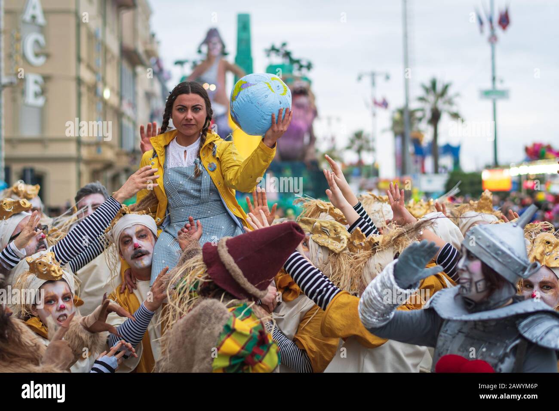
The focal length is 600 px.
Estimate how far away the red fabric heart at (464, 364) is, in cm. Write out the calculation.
Opposite edges: (434, 367), (492, 367)
True span ≈ 22.4 cm
Span in pixels = 492 - 434 = 58 px
Distance = focal length * true span / span in pixels = 600 * 22.4 / 58 = 231.7 cm
